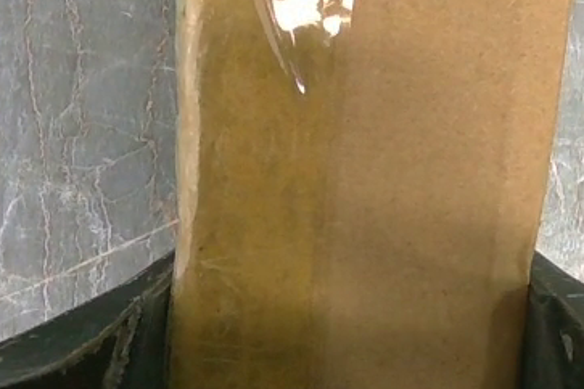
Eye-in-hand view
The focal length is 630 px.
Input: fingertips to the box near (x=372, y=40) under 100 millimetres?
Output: Yes.
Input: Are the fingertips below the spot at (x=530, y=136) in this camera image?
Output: Yes.
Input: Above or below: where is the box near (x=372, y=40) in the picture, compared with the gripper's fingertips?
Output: Above.
